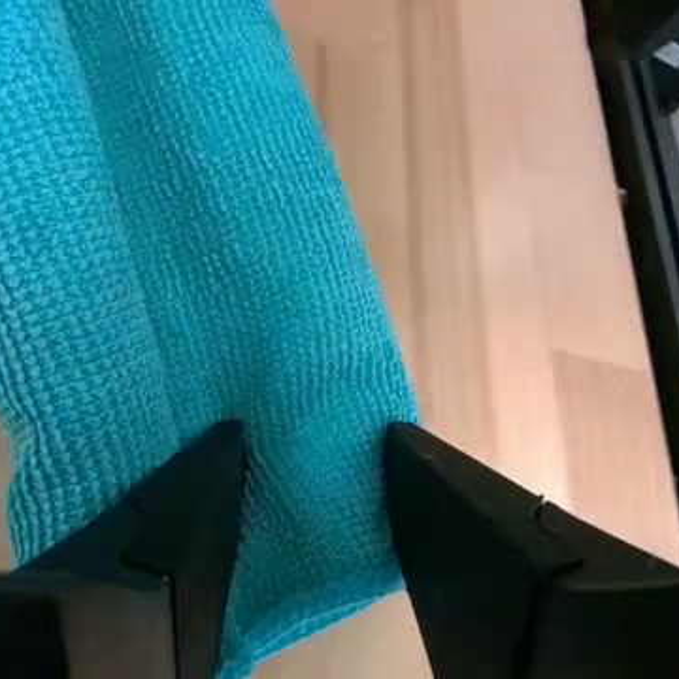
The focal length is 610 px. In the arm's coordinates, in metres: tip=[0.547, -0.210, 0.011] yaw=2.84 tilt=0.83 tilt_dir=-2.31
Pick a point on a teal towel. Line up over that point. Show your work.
Teal towel: pixel (93, 131)
Where the gripper would land: (312, 452)
Error right in the picture ~ -0.044 m
Error up in the picture ~ 0.058 m
Picture right, in the arm's axes = (cos(yaw), sin(yaw)) = (cos(2.84), sin(2.84)) = (-0.955, 0.297)
Picture up, in the arm's axes = (-sin(yaw), cos(yaw)) = (-0.297, -0.955)
Move = error right * picture right + error up * picture up = -0.044 * (-0.955, 0.297) + 0.058 * (-0.297, -0.955) = (0.025, -0.068) m
Goal = tip + move = (0.547, -0.210) + (0.025, -0.068) = (0.572, -0.278) m
Distance to move = sqrt(0.025**2 + (-0.068)**2) = 0.072 m
Lined up before moving (within 0.02 m)? 0.072 >= 0.02, so no
